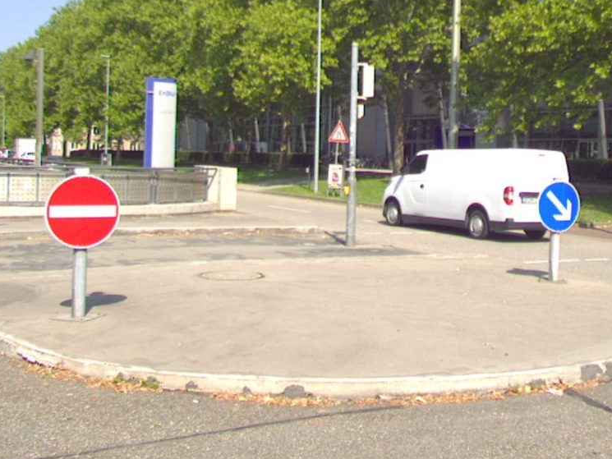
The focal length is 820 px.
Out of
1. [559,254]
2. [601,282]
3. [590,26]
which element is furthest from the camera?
[590,26]

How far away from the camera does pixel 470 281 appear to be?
9769mm

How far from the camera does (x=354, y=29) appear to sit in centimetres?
3516

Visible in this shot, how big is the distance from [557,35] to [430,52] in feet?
51.6

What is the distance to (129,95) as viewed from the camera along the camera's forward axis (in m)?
59.0

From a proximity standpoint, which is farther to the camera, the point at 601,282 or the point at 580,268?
the point at 580,268

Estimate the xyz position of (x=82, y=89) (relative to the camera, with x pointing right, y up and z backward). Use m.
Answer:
(-19.48, 12.03, -73.23)

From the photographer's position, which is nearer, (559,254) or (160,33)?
(559,254)

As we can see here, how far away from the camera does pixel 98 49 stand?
71.9m

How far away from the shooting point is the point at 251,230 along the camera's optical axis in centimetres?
1659

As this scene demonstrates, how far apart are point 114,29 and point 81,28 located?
14.2 ft

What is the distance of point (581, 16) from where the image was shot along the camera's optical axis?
72.3 ft

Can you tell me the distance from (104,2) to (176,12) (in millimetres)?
17725

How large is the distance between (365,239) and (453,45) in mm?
21109

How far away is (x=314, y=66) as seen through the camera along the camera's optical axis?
115ft

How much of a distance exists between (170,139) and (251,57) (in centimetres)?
1741

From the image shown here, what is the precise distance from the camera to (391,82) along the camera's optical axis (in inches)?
1649

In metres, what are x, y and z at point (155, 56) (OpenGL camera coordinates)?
(-10.46, 11.84, -57.68)

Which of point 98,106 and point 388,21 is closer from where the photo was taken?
point 388,21

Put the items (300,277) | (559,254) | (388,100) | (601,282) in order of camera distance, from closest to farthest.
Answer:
(300,277)
(601,282)
(559,254)
(388,100)

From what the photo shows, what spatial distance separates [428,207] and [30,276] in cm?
1067

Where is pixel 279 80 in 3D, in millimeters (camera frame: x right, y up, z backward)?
(-1096, 6192, -34582)

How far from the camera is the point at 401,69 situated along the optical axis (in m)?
38.3
